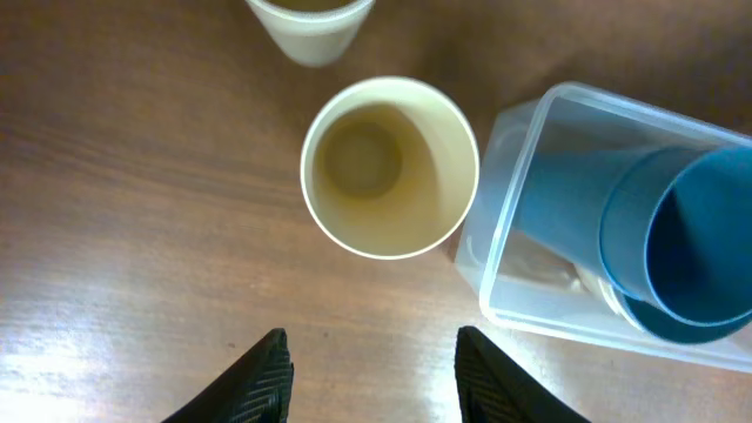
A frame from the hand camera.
In gripper-forward terms, how far away is the cup @ (390, 166) from the tips (m)? No need to be exact.

approximately 0.27 meters

hand lined up w/ the cup @ (390, 166) to within 0.02 meters? (yes/no)

no

